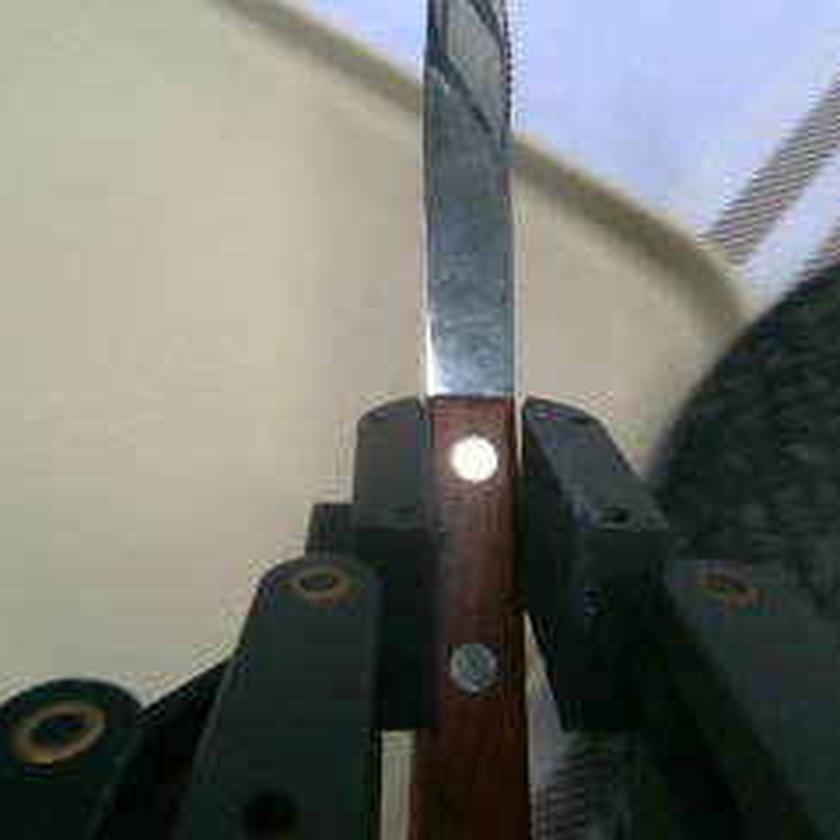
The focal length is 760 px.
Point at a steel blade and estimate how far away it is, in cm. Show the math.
Position in the image: (467, 64)
Edges: (425, 197), (509, 197)
Apparent span = 509 - 425 = 84 px
Real span ≈ 1.2 cm
Distance from the camera = focal length × real span / apparent span = 760 × 1.2 / 84 = 10.9 cm
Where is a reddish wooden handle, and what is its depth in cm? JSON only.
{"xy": [470, 796], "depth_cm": 8.4}
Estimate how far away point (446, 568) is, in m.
0.091
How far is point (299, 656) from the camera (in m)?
0.061
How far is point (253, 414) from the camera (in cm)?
17.7
